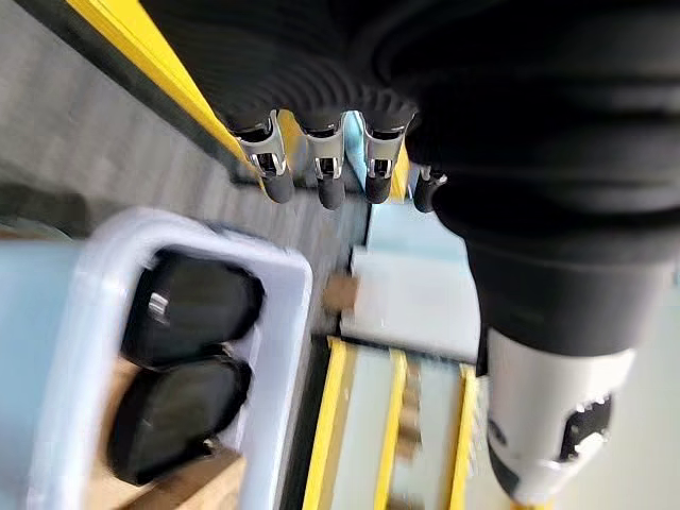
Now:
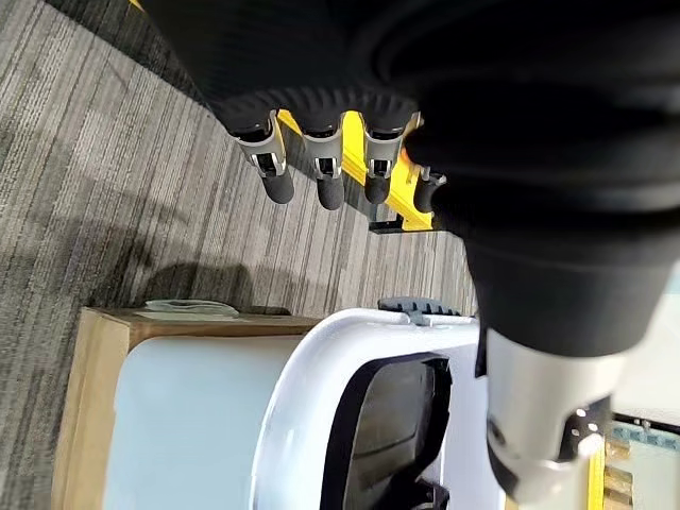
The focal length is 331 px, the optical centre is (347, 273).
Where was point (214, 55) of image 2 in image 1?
on the gripper
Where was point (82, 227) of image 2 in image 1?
out of view
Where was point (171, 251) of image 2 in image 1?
out of view
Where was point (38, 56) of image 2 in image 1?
out of view
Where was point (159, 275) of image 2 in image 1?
out of view
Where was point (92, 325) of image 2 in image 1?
out of view
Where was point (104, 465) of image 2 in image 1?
out of view
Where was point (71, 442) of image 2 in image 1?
out of view
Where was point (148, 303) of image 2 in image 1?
out of view
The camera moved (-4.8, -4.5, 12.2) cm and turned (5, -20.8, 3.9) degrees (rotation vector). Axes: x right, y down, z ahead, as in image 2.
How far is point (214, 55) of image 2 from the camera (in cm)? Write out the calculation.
In image 1: it moves with the camera, so can't triangulate
Depth ≈ 7.0 cm
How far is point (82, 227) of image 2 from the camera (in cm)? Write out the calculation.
In image 1: out of view, so can't triangulate
Depth ≈ 46.4 cm
